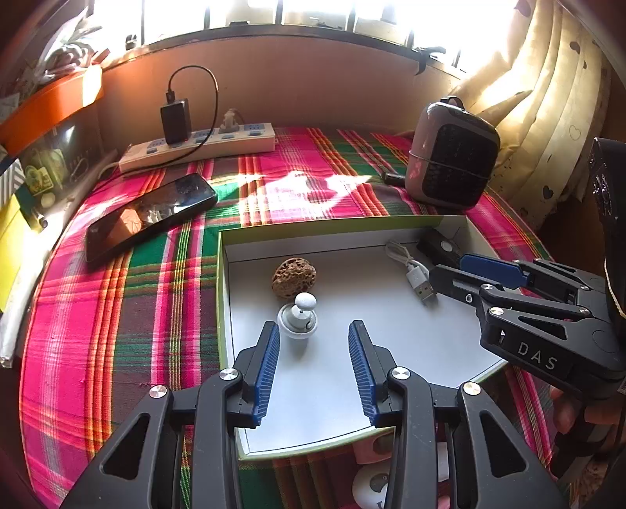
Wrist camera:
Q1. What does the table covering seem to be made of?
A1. It seems to be made of woven fabric.

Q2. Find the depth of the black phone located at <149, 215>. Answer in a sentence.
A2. Its depth is about 20.1 centimeters.

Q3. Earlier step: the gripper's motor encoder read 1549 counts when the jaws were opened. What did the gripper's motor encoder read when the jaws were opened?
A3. 1549 counts

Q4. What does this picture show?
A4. Black grippers with blue pads are around a shallow open box holding a few small items, on a table with a bright plaid cloth near a sunny window.

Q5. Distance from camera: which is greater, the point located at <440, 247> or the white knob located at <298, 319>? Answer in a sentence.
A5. The point located at <440, 247> is further away.

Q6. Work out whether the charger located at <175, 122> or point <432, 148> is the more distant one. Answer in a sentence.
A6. That would be the charger located at <175, 122>.

